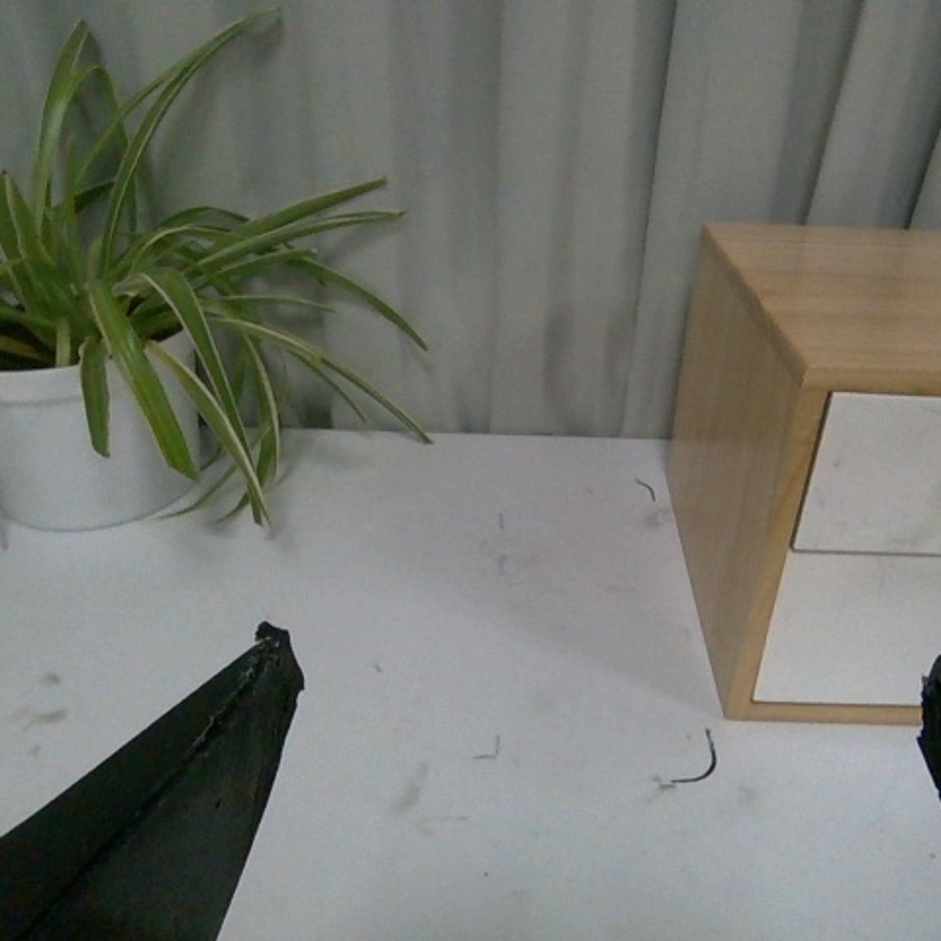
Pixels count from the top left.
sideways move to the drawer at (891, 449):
148 millimeters right.
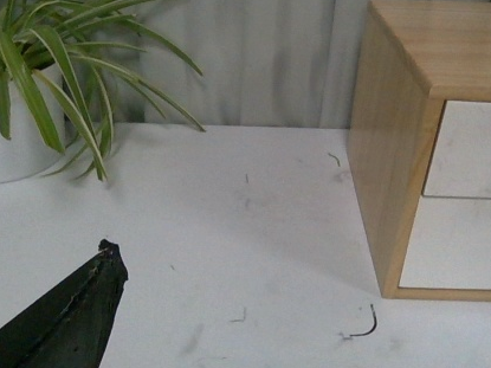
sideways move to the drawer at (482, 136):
148 millimeters right.
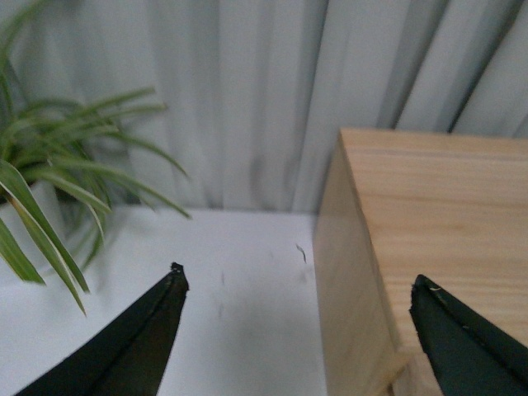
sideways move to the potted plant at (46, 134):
288 millimeters left.
